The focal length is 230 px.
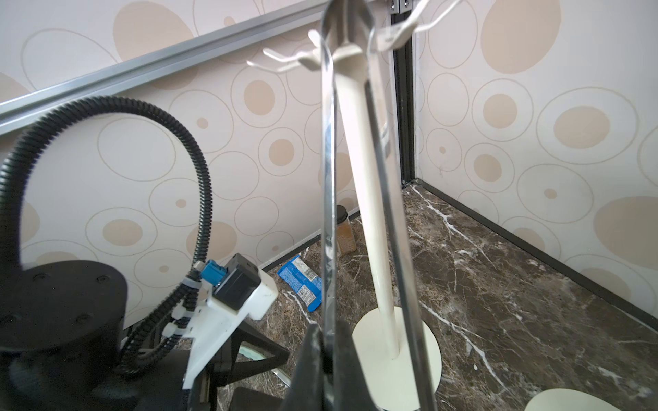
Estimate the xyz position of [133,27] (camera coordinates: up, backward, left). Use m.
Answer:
(0.232, -0.324, 0.275)

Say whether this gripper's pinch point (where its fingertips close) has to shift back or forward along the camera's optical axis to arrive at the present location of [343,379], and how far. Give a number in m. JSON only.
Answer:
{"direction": "back", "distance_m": 0.030}

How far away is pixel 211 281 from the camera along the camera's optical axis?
179mm

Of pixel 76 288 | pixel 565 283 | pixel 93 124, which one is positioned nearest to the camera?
pixel 76 288

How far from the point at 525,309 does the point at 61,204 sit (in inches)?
30.29

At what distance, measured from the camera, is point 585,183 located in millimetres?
345

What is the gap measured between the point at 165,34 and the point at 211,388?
1.419ft

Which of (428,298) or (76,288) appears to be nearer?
(76,288)

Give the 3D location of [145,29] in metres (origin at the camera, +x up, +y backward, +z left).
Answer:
(0.234, -0.331, 0.263)

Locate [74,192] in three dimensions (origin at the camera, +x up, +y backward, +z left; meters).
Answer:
(0.017, -0.380, 0.418)

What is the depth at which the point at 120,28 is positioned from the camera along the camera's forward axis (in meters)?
0.319

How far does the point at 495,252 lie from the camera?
1.452 ft

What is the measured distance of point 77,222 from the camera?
0.399m

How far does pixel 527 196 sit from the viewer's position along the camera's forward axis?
42.8cm

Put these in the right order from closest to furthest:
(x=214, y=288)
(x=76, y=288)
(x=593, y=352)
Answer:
(x=76, y=288) → (x=214, y=288) → (x=593, y=352)

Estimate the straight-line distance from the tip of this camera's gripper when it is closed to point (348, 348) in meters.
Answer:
0.019

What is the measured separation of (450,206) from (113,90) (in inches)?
25.88

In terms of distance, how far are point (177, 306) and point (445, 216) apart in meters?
0.529

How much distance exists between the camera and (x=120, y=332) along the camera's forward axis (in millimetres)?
144

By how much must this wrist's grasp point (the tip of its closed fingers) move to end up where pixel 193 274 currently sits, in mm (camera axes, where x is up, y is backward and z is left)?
(0, -82, 104)

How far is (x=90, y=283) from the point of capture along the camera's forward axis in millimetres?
142

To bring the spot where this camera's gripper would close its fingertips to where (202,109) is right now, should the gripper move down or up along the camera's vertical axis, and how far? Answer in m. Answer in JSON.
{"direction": "up", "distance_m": 0.207}

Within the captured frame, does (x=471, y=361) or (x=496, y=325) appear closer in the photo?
(x=471, y=361)

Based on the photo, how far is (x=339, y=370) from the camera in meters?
0.068

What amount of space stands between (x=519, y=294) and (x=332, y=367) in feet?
1.481

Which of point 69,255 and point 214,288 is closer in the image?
point 214,288

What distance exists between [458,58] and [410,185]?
0.297 m
